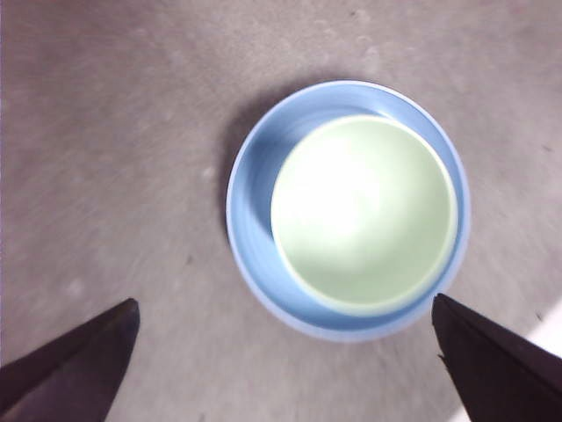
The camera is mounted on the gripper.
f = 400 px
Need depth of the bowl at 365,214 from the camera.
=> Approximately 335 mm.
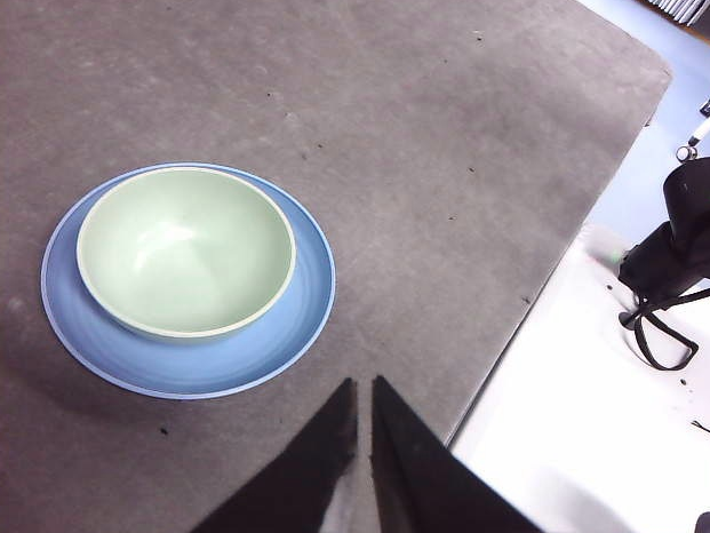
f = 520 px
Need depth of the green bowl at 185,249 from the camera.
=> Approximately 409 mm.
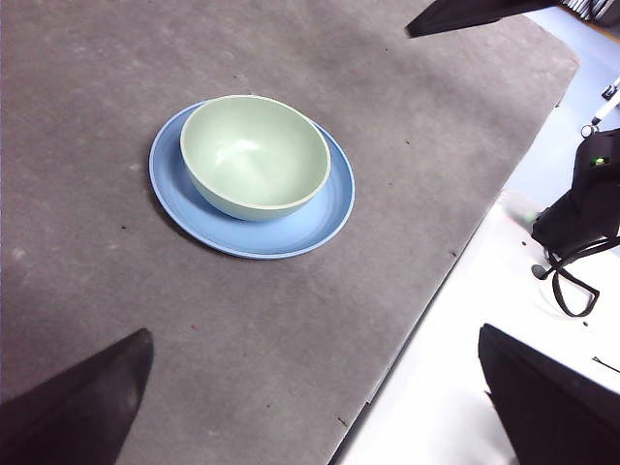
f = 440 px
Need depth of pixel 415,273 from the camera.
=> Approximately 450 mm.
